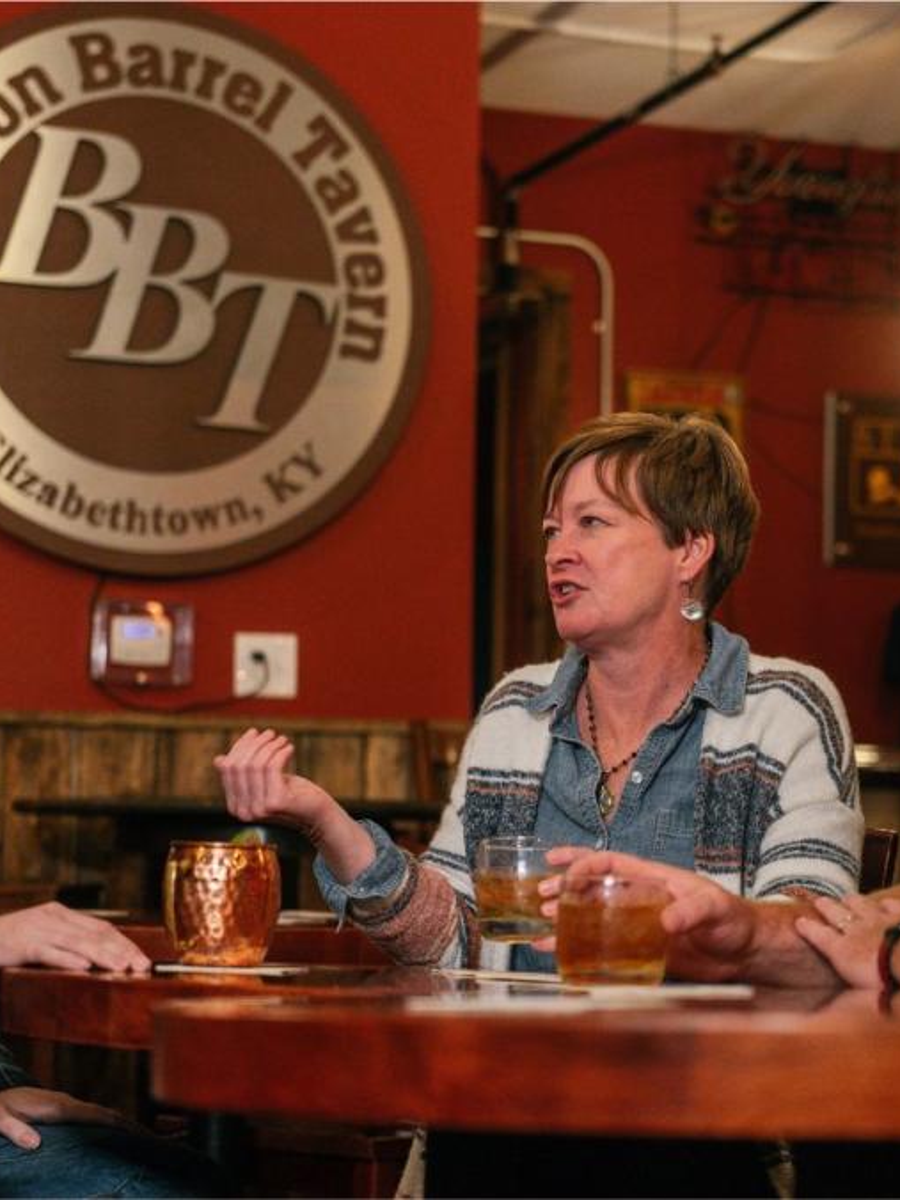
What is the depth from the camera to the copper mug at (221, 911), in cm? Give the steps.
Edge pixels: (221, 841), (221, 968)
True span parallel to the image plane ≈ 10.6 cm
Apparent span = 968 - 841 = 127 px
Focal length ≈ 2190 px
Depth = focal length * true span / apparent span = 2190 * 10.6 / 127 = 182.8 cm
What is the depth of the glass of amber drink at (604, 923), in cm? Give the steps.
Edge pixels: (554, 933), (667, 933)
True span parallel to the image plane ≈ 7.9 cm
Apparent span = 667 - 554 = 113 px
Depth = focal length * true span / apparent span = 2190 * 7.9 / 113 = 153.1 cm
